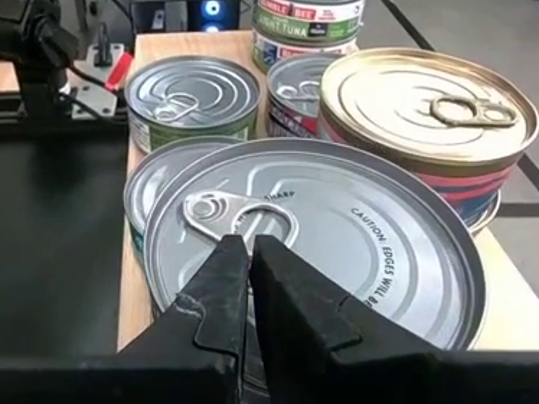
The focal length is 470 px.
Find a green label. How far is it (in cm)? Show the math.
Location: (287, 26)
Edges: (254, 21), (356, 31)
Size in the image = sqrt((356 - 254)**2 + (31 - 21)**2) = 102 px
Actual size ~ 7.5 cm
Depth = focal length * actual size / size in the image = 470 * 7.5 / 102 = 34.6 cm
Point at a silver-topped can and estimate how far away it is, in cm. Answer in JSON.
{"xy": [293, 77], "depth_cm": 30.9}
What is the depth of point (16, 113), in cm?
57.1
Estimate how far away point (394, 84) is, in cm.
20.3
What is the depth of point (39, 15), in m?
0.47
